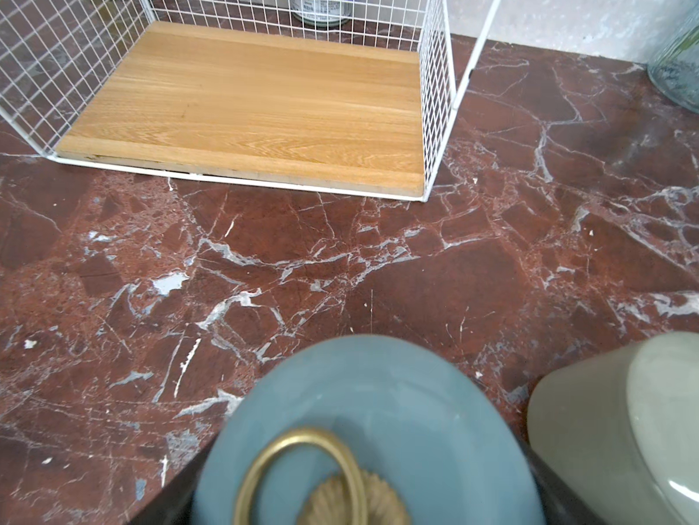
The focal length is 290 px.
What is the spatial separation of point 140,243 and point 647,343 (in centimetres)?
29.3

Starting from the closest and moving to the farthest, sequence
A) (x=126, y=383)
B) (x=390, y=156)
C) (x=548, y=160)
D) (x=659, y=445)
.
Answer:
(x=659, y=445), (x=126, y=383), (x=390, y=156), (x=548, y=160)

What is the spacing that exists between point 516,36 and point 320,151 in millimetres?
361

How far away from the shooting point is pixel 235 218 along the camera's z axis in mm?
230

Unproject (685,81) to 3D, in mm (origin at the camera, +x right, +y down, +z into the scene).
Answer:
(403, -202, 335)

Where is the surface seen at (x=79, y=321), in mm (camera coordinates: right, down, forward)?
(-166, 34, 190)

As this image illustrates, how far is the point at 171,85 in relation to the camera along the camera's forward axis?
28.2cm

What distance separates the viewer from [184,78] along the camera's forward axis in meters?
0.29

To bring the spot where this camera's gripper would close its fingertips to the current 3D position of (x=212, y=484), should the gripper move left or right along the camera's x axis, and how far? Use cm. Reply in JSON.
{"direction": "left", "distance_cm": 3.4}

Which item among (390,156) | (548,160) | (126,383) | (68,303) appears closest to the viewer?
(126,383)

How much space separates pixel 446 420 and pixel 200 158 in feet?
0.82

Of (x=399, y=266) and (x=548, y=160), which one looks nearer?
(x=399, y=266)

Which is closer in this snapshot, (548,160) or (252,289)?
(252,289)

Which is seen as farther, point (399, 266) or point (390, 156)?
point (390, 156)

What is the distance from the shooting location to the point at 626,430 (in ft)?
0.34

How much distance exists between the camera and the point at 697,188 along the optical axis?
26.7 cm

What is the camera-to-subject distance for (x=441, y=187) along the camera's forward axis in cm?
25.5

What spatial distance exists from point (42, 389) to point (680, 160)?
1.790 ft

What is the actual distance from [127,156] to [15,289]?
0.358 feet

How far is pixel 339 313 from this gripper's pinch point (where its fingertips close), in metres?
0.11

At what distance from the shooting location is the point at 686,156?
0.948ft

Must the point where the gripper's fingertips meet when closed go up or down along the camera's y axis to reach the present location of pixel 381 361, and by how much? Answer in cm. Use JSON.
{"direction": "up", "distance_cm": 2.9}

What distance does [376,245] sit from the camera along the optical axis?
0.734ft

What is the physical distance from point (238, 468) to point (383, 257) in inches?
6.66

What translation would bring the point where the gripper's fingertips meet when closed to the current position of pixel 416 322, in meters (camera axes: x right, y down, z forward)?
(0.040, -0.014, 0.102)

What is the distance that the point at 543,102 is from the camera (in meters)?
0.32

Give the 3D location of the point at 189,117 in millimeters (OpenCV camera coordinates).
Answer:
(-137, -116, 262)
